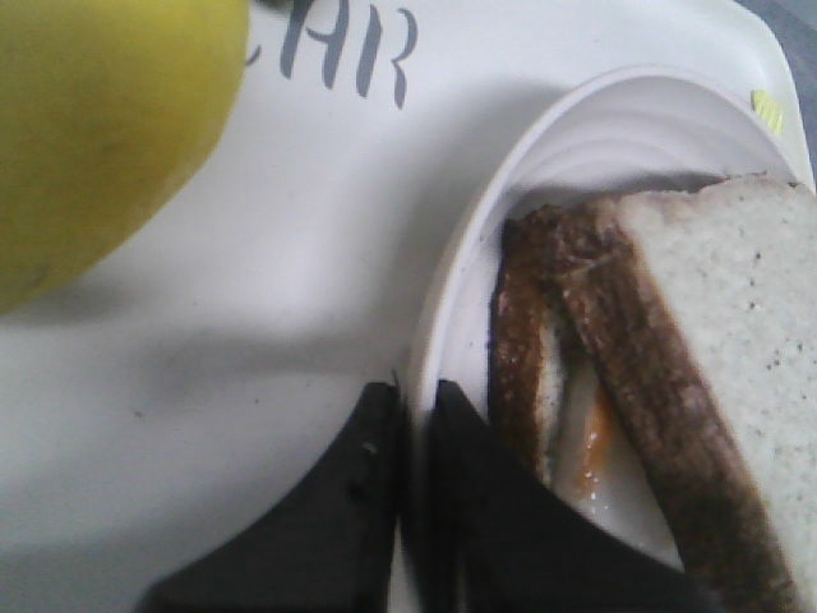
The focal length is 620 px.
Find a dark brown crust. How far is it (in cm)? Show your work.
Pixel: (702, 484)
Edges: (631, 438), (713, 400)
Size in the image = √((713 - 631)² + (438 - 400)²) = 90 px
True size ≈ 1.9 cm
Depth = focal length · true size / size in the image = 620 · 1.9 / 90 = 13.1 cm
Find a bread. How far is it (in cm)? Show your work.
Pixel: (687, 296)
Edges: (678, 193), (678, 548)
Size in the image = 548 - 193 = 355 px
True size ≈ 8.6 cm
Depth = focal length · true size / size in the image = 620 · 8.6 / 355 = 15.0 cm
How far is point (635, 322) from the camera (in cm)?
14.0
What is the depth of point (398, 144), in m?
0.173
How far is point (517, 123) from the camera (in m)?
0.204
